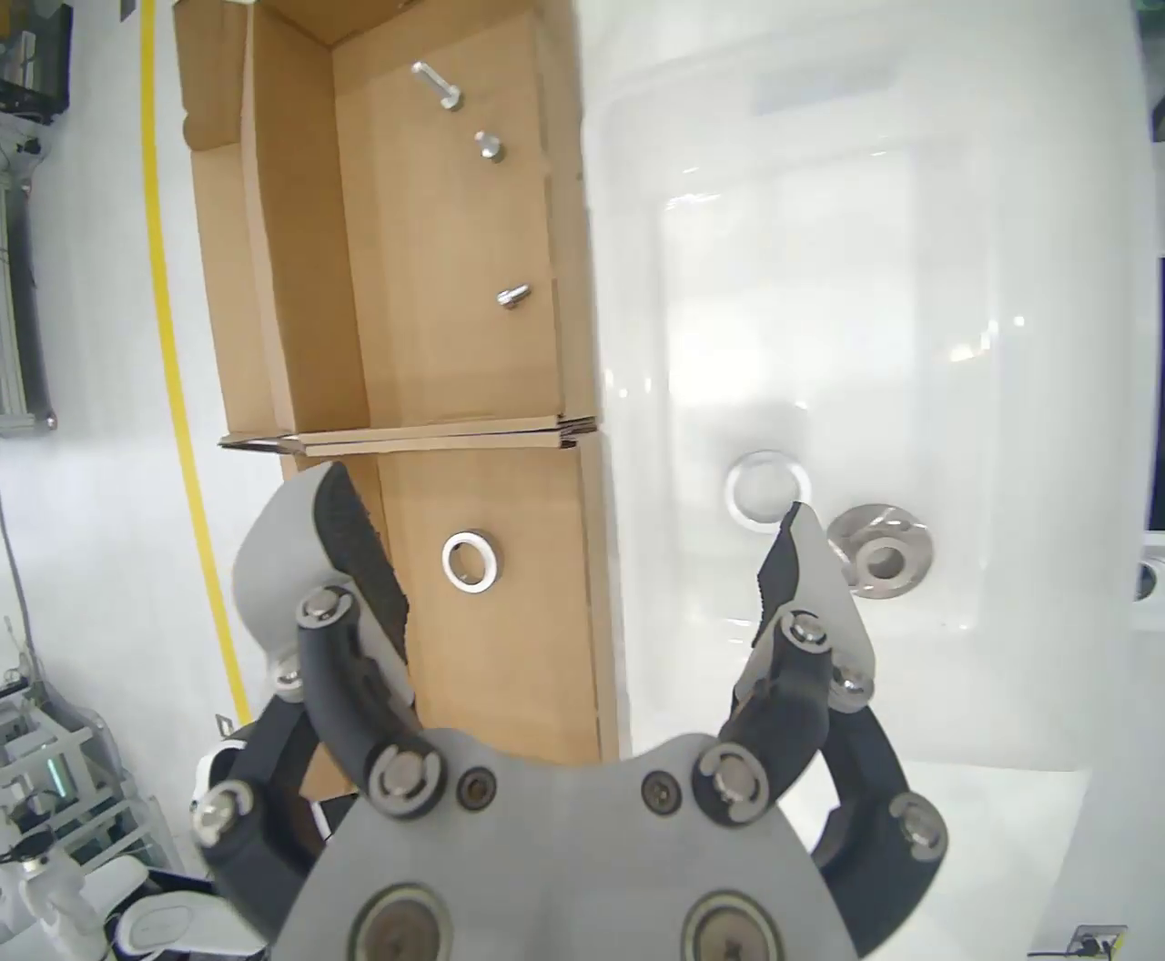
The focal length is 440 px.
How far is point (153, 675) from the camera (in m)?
2.08
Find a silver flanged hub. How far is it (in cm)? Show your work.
Pixel: (884, 545)
Opposite edges: (864, 505), (904, 593)
Span in pixels = √((904 − 864)² + (593 − 505)²) = 97 px
True span ≈ 5.2 cm
Distance = focal length × true span / span in pixels = 440 × 5.2 / 97 = 23.6 cm
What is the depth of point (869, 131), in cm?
21.6
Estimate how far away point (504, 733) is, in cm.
38.1
